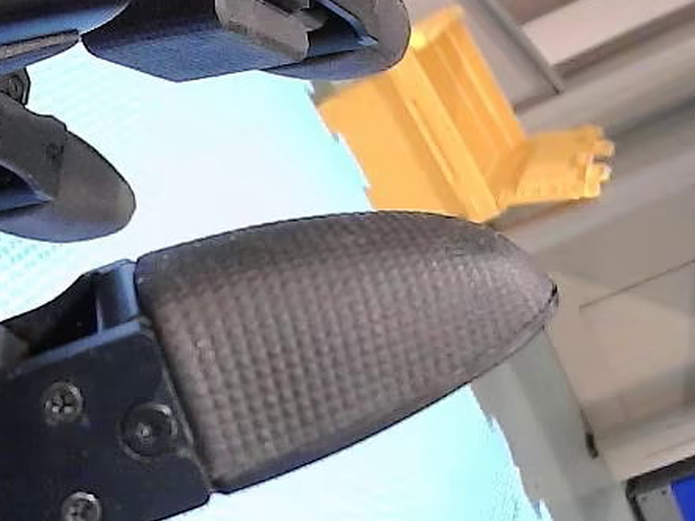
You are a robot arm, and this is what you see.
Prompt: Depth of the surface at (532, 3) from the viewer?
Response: The camera is separated from the surface at (532, 3) by 2.243 m.

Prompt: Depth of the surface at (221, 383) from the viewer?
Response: The camera is separated from the surface at (221, 383) by 0.083 m.

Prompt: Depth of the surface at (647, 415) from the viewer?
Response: The camera is separated from the surface at (647, 415) by 2.639 m.

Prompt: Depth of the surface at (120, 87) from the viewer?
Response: The camera is separated from the surface at (120, 87) by 0.389 m.

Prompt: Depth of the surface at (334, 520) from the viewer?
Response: The camera is separated from the surface at (334, 520) by 0.395 m.

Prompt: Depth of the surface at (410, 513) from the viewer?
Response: The camera is separated from the surface at (410, 513) by 0.451 m.

